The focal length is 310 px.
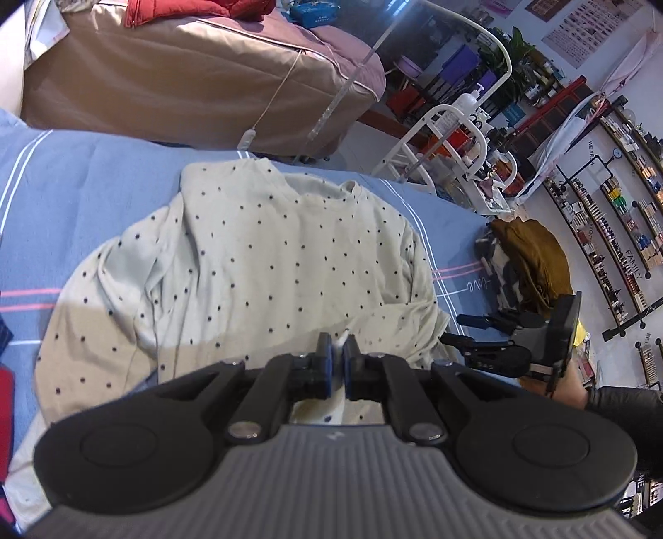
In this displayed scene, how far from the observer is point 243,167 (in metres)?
0.36

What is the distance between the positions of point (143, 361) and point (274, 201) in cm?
24.2

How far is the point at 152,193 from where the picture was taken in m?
0.28

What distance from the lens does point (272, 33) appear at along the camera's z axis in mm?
799

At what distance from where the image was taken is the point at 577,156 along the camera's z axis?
2.02 meters

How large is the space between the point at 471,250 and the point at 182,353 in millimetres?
571

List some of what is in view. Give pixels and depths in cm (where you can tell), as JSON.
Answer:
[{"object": "white metal cart", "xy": [451, 137], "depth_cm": 107.2}, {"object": "dotted shirt", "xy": [257, 265], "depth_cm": 32.3}, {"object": "red garment", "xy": [199, 8]}, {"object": "blue striped bedsheet", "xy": [102, 175], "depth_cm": 25.2}, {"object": "brown-covered bed", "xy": [187, 75], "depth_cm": 73.9}]

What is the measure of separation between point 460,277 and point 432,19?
3875 millimetres

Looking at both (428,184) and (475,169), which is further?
(428,184)

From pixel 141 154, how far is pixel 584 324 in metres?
3.05

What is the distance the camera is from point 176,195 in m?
0.29

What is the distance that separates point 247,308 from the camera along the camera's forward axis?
0.29 m

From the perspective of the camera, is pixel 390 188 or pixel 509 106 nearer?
pixel 390 188

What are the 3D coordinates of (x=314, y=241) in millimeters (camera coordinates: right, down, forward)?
(-24, -33, 386)

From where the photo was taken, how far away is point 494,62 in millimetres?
2303

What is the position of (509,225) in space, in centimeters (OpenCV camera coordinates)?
(36.6, -8.8, 56.7)

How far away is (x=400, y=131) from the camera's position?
8.455ft

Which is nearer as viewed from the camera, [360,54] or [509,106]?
[360,54]
